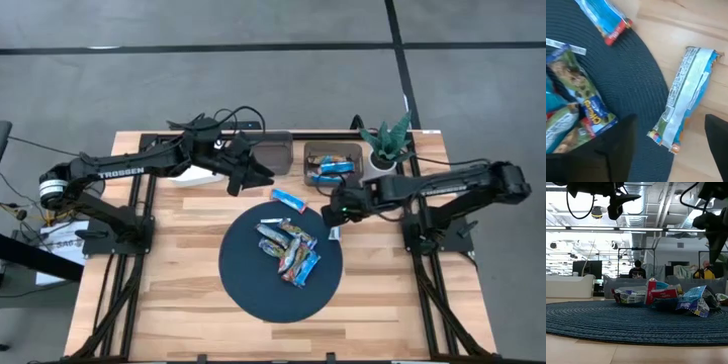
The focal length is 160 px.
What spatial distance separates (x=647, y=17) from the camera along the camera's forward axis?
20.1cm

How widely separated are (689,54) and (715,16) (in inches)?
2.10

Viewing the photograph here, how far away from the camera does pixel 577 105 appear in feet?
0.73

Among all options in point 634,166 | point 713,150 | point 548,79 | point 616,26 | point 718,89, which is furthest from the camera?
point 548,79

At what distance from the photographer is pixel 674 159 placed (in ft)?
0.67

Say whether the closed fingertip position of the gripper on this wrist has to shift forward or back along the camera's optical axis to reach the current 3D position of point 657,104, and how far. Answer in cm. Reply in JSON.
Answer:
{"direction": "forward", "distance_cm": 9.7}

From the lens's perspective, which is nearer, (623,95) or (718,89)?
(718,89)

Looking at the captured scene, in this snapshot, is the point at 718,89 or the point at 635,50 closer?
the point at 718,89

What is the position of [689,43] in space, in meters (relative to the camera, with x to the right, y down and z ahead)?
(0.061, -0.056, 0.186)

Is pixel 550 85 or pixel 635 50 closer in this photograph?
pixel 635 50

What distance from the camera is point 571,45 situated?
9.35 inches

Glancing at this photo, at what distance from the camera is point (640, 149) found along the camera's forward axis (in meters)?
0.22

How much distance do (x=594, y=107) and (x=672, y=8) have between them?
15.1 cm

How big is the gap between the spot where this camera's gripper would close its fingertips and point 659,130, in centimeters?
7.8

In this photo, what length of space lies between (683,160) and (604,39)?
0.588 ft

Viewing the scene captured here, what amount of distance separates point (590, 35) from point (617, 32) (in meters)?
0.05

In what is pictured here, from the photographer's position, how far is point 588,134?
0.22 metres

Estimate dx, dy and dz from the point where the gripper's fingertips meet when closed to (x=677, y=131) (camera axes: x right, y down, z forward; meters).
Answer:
(0.020, 0.024, 0.063)

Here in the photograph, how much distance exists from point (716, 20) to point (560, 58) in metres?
0.20

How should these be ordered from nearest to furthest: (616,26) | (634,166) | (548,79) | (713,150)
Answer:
(713,150)
(616,26)
(634,166)
(548,79)

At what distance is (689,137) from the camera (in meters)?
0.19

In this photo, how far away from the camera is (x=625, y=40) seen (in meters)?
0.21

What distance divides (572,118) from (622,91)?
70 millimetres

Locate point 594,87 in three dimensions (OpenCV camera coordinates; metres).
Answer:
(-0.054, -0.004, 0.220)

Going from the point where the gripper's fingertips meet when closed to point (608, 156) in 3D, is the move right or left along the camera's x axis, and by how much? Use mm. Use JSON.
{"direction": "left", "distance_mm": 33}

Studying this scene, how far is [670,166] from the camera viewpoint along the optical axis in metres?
0.20

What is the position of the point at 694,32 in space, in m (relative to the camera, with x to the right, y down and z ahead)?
(0.066, -0.068, 0.183)
